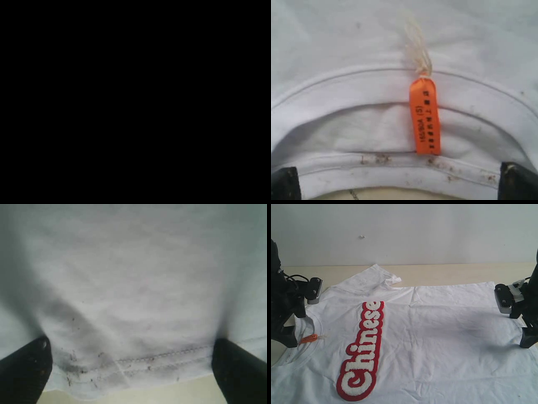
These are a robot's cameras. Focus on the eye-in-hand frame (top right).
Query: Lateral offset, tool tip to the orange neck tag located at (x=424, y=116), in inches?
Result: Should be 0.5 inches right.
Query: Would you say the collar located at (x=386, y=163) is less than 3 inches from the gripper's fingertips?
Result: yes
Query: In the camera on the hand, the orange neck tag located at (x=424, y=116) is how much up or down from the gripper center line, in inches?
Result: 0.9 inches up in the wrist view.
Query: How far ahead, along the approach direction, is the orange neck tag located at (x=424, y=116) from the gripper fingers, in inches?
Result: Close to 1.0 inches.
